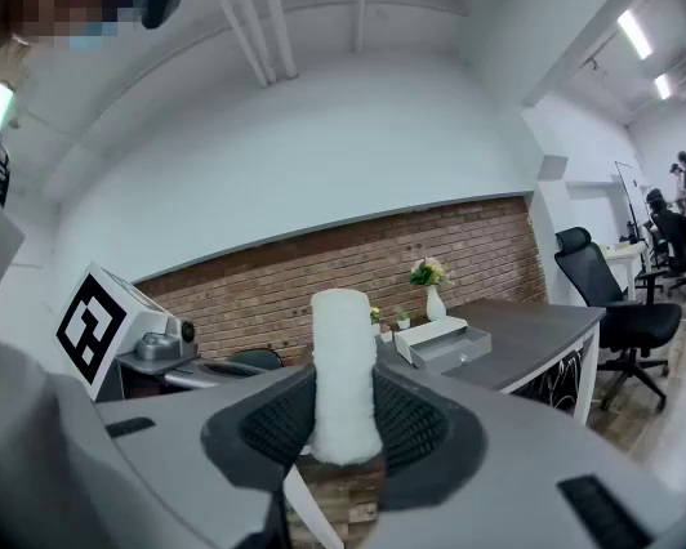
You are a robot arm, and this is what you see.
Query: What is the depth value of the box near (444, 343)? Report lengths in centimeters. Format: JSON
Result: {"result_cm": 61.4}
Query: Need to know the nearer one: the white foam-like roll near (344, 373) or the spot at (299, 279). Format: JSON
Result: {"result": "white foam-like roll near (344, 373)"}
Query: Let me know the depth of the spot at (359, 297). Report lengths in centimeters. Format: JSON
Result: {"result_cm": 11.3}
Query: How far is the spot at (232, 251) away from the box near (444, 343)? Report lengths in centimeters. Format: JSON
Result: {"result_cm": 117.3}
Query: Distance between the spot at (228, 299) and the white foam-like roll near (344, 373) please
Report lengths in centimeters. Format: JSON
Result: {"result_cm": 126.4}
